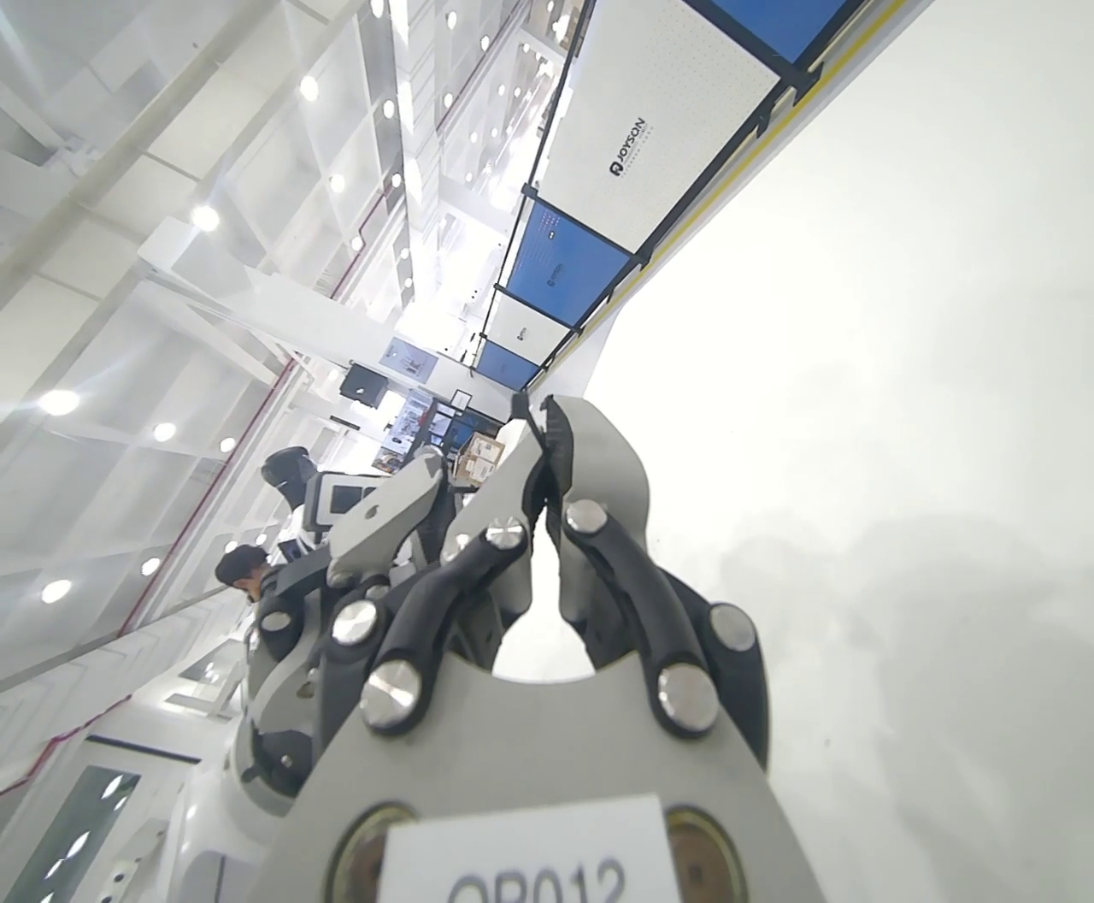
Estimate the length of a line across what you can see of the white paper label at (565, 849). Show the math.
Real span ~ 3.2 cm
Opposite edges: (385, 849), (668, 849)
Span in the image = 668 - 385 = 283 px
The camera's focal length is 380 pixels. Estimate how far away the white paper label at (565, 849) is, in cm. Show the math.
Distance = focal length * real span / span in the image = 380 * 3.2 / 283 = 4.3 cm
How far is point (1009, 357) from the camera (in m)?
0.13
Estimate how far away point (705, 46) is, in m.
1.34
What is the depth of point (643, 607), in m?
0.07
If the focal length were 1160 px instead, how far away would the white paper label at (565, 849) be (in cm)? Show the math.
Distance = focal length * real span / span in the image = 1160 * 3.2 / 283 = 13.1 cm
